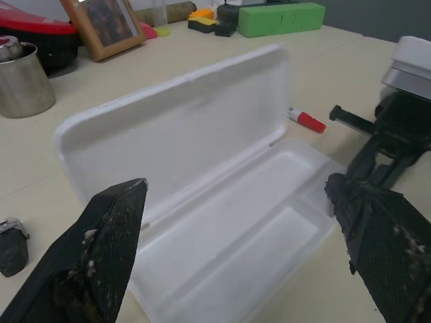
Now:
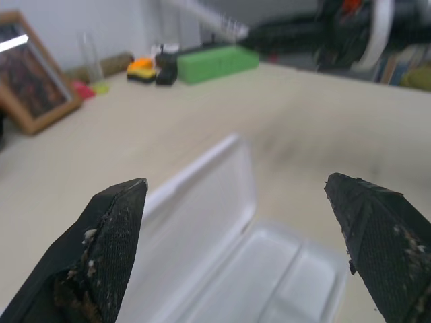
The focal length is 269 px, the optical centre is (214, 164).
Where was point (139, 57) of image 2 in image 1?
[202, 8]
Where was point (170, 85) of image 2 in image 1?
[228, 36]
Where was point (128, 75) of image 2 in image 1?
[190, 22]
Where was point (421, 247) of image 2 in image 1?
on the gripper
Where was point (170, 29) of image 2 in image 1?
out of view
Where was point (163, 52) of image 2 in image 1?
[226, 3]
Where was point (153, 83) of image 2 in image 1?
[212, 33]
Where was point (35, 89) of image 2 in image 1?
[107, 19]
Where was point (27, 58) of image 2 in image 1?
out of view
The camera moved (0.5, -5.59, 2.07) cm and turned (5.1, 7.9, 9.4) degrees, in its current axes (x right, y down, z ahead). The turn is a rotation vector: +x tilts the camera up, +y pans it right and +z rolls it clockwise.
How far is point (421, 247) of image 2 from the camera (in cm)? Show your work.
Same point in image 1: it moves with the camera, so can't triangulate
Depth ≈ 5.8 cm
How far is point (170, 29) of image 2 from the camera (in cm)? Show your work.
Same point in image 1: out of view, so can't triangulate
Depth ≈ 73.5 cm
